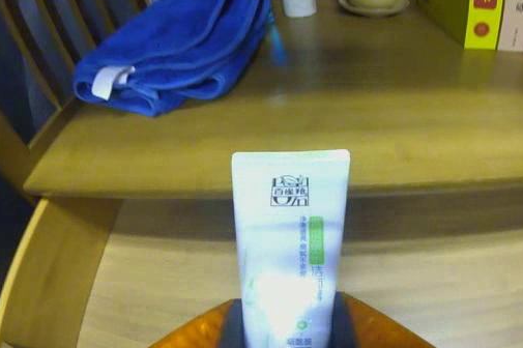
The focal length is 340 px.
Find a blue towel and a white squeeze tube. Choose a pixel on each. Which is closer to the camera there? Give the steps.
Blue towel: at (211, 47), depth ≈ 28.1 cm
White squeeze tube: at (290, 184), depth ≈ 11.2 cm
Compare the depths: 11.2 < 28.1
Answer: white squeeze tube
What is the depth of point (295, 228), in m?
0.116
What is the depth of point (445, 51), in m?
0.334
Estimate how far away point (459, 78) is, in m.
0.295
